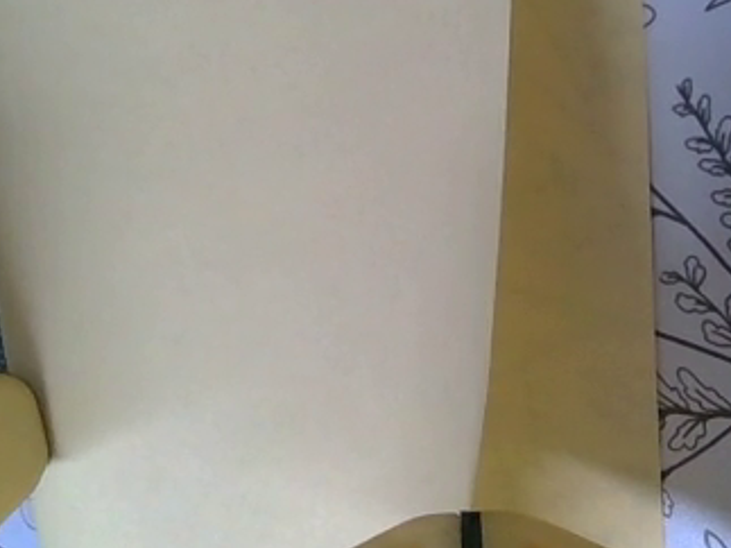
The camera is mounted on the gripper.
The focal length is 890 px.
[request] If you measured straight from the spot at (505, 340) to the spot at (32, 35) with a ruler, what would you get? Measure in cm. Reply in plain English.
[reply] distance from the spot at (505, 340) to the spot at (32, 35) is roughly 7.3 centimetres
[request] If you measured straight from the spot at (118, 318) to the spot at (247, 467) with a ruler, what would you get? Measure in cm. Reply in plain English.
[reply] distance from the spot at (118, 318) to the spot at (247, 467) is roughly 2.7 centimetres
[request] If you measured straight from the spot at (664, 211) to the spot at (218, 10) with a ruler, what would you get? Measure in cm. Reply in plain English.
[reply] distance from the spot at (664, 211) to the spot at (218, 10) is roughly 5.7 centimetres
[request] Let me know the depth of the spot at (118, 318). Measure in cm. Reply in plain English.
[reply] The spot at (118, 318) sits 12.4 centimetres from the camera.
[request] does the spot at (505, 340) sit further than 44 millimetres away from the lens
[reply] Yes.
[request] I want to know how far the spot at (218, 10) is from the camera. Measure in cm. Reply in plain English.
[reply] The spot at (218, 10) sits 10.7 centimetres from the camera.
